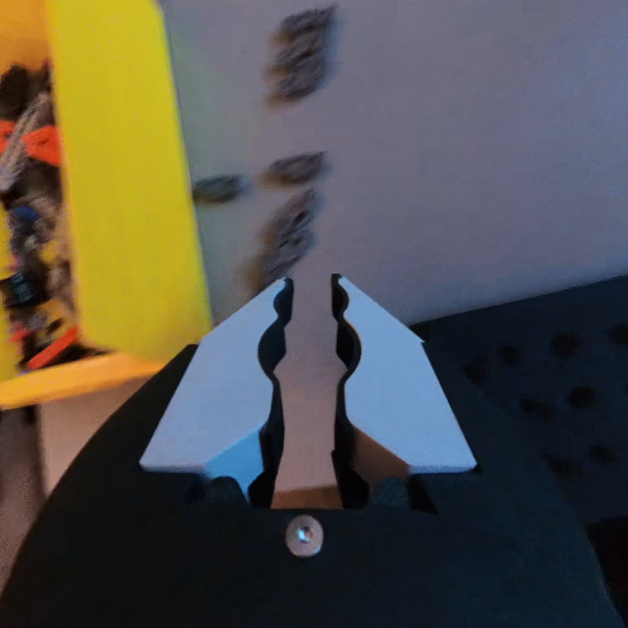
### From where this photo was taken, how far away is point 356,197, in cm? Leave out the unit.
20.1

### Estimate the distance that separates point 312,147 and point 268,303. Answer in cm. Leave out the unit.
14.6

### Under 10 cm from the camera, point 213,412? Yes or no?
Yes.

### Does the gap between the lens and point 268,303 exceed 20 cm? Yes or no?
No.

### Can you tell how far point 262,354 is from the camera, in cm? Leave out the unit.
9.4

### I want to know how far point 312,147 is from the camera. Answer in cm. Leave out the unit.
21.2

